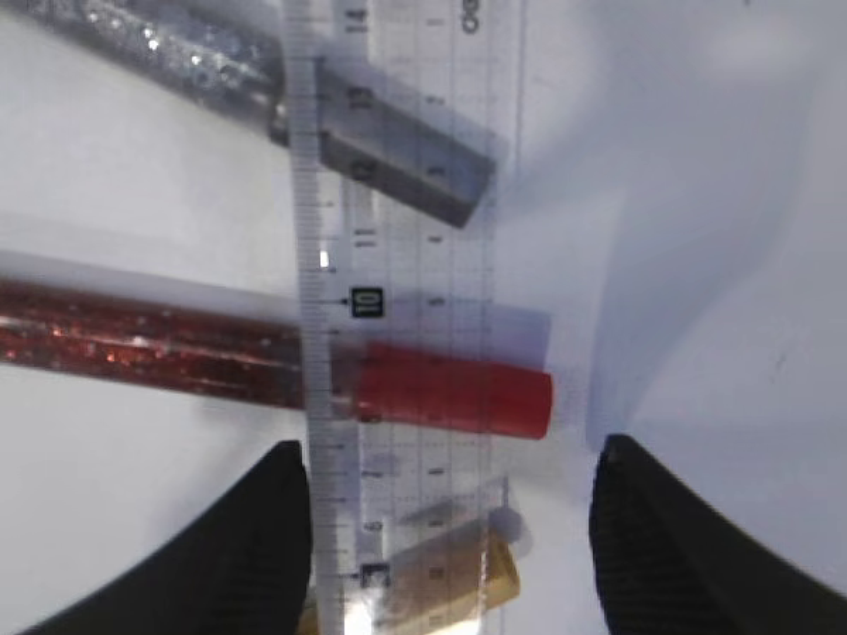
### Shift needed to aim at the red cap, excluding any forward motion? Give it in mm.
right: 1 mm, up: 11 mm

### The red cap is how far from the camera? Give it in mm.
about 118 mm

